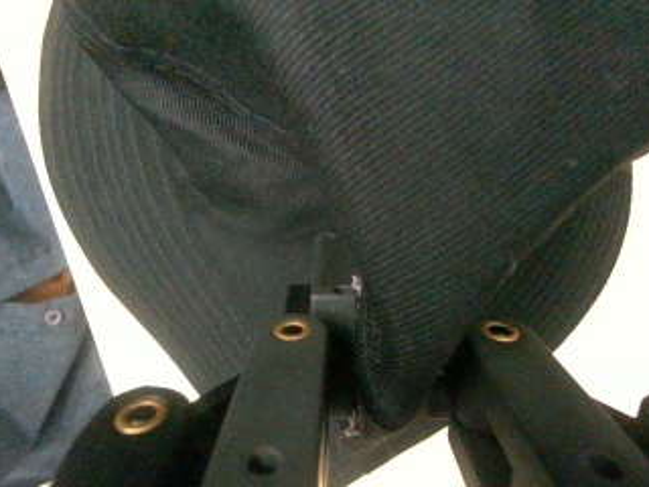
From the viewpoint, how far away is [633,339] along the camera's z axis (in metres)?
0.355

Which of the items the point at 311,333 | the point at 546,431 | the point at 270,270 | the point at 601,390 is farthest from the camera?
the point at 601,390

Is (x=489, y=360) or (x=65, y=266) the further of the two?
(x=65, y=266)

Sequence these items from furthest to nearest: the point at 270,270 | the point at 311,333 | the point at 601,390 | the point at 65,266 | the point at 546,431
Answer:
the point at 65,266, the point at 601,390, the point at 270,270, the point at 311,333, the point at 546,431

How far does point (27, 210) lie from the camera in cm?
38.4

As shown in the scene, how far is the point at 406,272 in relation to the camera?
68 millimetres

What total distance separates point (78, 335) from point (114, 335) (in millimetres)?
47

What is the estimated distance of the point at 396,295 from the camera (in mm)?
69

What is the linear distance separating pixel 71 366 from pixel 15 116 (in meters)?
0.229

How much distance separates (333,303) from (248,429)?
0.103 ft

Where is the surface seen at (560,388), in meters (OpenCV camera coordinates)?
(0.033, 0.020, 0.062)

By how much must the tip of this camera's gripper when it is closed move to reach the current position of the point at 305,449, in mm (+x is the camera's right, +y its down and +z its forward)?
(-11, 18, -61)

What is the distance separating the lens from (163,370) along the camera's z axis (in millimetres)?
357

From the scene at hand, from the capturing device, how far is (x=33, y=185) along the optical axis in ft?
1.261

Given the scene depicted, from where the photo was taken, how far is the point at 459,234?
0.066 meters

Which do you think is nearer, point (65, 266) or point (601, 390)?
point (601, 390)

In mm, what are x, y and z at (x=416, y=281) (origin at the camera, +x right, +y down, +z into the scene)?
(14, 6, 68)

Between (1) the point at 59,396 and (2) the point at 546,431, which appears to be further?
(1) the point at 59,396

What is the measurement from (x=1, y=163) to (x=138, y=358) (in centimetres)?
21.5

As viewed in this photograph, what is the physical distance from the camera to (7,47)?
0.364 m

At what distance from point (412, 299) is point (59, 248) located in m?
0.400

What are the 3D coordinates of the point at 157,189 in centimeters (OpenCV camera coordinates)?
(-6.6, -2.1, 17.5)

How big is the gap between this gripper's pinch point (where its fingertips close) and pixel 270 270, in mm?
64

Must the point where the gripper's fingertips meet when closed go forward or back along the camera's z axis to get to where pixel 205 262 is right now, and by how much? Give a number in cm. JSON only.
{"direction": "forward", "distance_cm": 6.2}

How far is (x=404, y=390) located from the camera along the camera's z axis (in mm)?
75

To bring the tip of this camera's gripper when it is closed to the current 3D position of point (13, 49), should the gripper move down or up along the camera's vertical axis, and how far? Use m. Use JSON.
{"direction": "up", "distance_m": 0.167}

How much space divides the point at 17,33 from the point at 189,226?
0.323m
